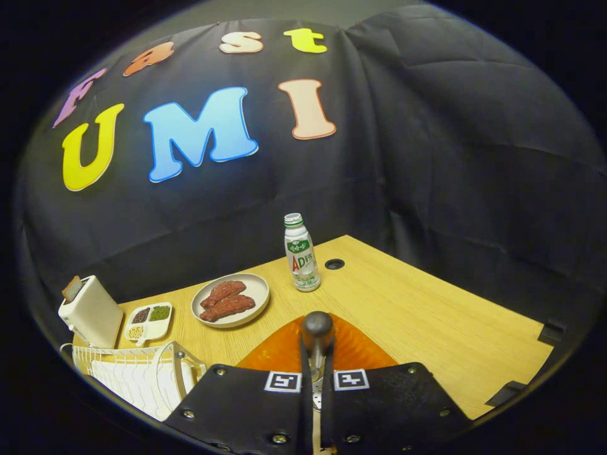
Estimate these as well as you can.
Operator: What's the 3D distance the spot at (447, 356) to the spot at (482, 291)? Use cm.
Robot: about 52.8 cm
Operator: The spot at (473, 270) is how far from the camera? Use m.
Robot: about 0.519 m
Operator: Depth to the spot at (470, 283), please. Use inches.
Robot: about 21.3 in
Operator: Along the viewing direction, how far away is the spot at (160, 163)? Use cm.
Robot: about 48.8 cm
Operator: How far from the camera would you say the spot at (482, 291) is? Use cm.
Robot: about 48.9 cm
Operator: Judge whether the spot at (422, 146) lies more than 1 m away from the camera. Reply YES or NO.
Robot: NO
